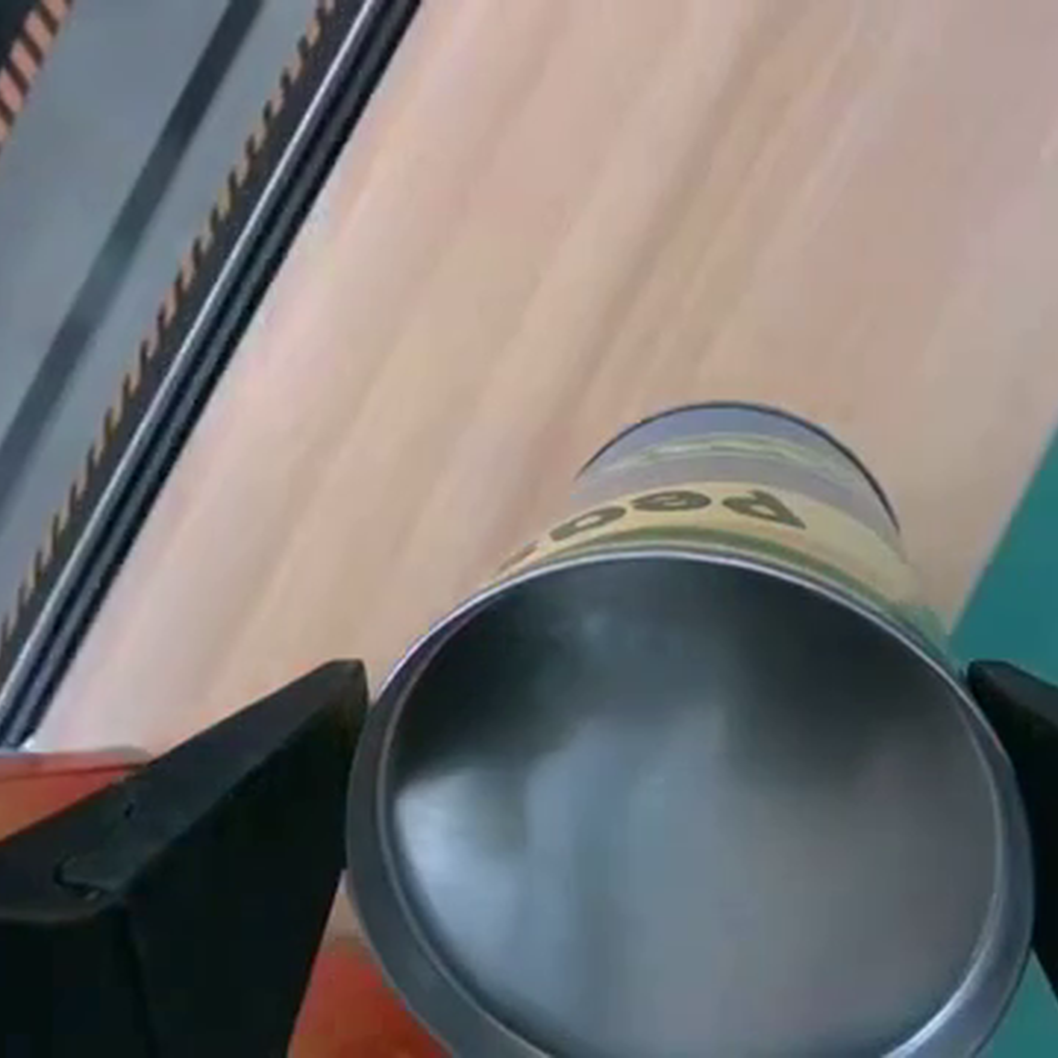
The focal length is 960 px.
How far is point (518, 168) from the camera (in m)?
0.24
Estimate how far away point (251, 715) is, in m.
0.09
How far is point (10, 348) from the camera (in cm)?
164.7
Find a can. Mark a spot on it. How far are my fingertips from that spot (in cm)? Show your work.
Where the fingertips would meet: at (667, 704), depth ≈ 11.0 cm
Can: at (692, 824), depth ≈ 10.3 cm
Forward = object depth - fingertip depth = 10.3 - 11.0 = -0.7 cm
Right of the fingertips ≈ 0.2 cm
Down from the fingertips ≈ 1.2 cm
Straight-line distance = √(forward² + right² + down²) = √((-0.7)² + 0.2² + 1.2²) = 1.4 cm
